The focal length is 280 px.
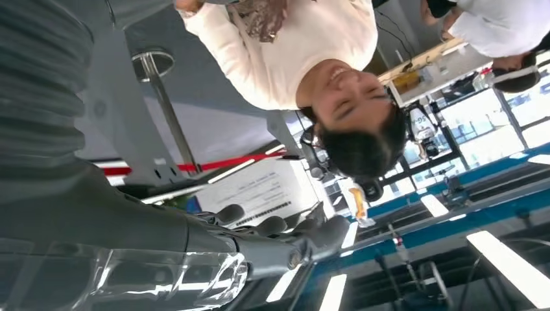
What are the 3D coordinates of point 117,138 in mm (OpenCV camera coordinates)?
(-755, -101, 1332)

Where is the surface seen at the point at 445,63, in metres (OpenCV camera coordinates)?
(1.467, -0.821, 2.376)

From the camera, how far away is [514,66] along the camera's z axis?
1.597 metres

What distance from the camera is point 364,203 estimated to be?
6.254 feet

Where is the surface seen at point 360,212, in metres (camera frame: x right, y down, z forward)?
(0.587, 0.364, 1.891)

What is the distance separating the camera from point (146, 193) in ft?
4.210

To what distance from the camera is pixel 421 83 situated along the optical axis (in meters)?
2.497

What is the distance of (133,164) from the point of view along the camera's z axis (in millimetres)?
1321

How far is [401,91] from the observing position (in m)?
2.565

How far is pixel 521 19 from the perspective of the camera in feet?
4.595

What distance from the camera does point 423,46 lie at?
2197mm

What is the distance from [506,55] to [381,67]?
2.974ft

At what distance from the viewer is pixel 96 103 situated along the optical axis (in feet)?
4.338
